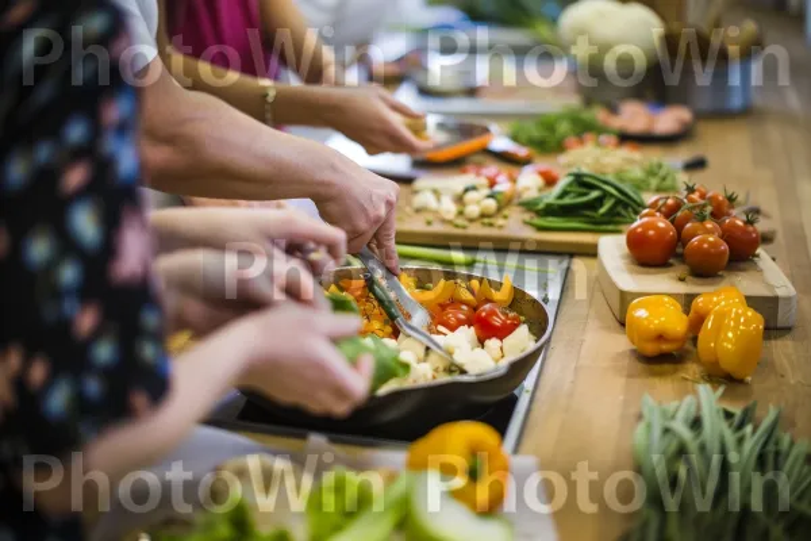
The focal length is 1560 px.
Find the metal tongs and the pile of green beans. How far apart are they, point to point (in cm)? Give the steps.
Metal tongs: pixel (398, 300), depth ≈ 163.2 cm
Pile of green beans: pixel (585, 204), depth ≈ 202.4 cm
Difference across the image ≈ 26.8 cm
Depth difference = 202.4 − 163.2 = 39.2 cm
Distance = √(difference across the image² + depth difference²) = √(26.8² + 39.2²) = 47.5 cm
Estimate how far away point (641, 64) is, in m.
2.695
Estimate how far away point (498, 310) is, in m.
1.613
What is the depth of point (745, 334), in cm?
157.6
